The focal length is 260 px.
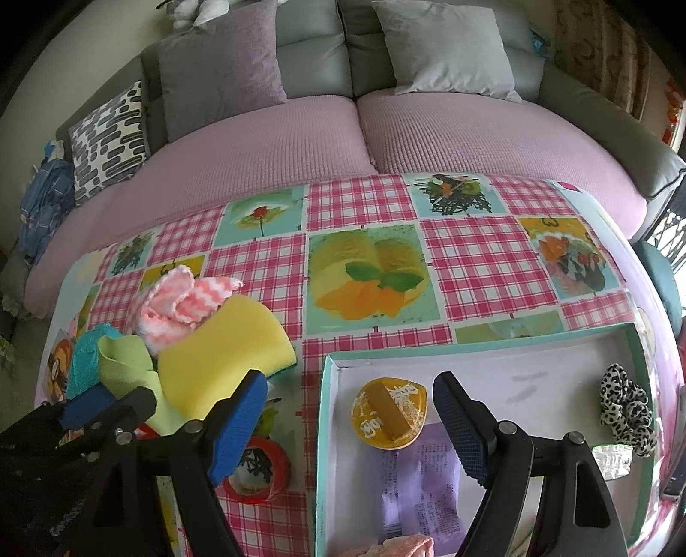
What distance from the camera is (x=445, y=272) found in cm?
23.5

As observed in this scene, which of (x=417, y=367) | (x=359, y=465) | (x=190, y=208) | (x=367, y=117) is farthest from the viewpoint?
(x=367, y=117)

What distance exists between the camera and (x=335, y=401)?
18.5cm

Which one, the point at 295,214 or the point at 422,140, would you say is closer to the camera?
the point at 295,214

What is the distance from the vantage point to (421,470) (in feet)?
0.447

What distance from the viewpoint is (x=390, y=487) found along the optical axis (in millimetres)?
136

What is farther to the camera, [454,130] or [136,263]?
[454,130]

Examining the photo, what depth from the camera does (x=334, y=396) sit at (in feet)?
0.604

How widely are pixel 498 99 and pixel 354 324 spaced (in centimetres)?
77.8

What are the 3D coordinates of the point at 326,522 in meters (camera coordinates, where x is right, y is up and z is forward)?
(-0.014, -0.151, 0.135)

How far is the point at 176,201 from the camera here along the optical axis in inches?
15.23

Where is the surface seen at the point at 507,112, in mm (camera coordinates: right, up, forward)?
(402, 477, 439)

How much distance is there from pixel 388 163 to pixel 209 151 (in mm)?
408

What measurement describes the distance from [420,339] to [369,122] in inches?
21.06

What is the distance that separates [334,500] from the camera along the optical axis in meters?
0.147

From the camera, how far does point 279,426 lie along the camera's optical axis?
0.601 feet

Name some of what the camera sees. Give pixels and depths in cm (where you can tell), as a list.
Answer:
- yellow round pack (390, 411): 15.7 cm
- red tape ring (257, 471)
- leopard scrunchie (626, 406)
- teal-rimmed box (471, 342)
- purple packet (424, 479): 13.5 cm

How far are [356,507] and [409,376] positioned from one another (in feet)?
0.347
